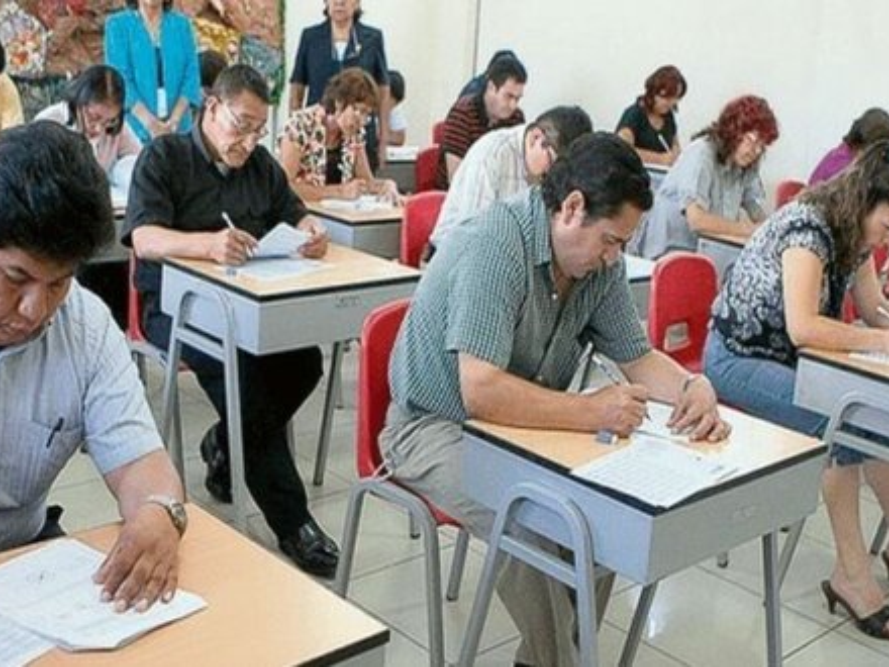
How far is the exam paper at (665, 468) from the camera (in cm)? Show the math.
Opposite edges: (572, 472), (737, 467)
Real size ≈ 28.0 cm
Size in pixels = √((737 - 572)² + (472 - 467)²) = 165 px
Focal length ≈ 1150 px
Distance from the camera = focal length × real size / size in pixels = 1150 × 28.0 / 165 = 195.2 cm
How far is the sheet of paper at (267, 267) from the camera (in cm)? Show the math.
Opposite edges: (222, 270), (324, 265)
Real size ≈ 27.9 cm
Size in pixels = √((324 - 222)² + (270 - 265)²) = 102 px
Distance from the camera = focal length × real size / size in pixels = 1150 × 27.9 / 102 = 314.6 cm
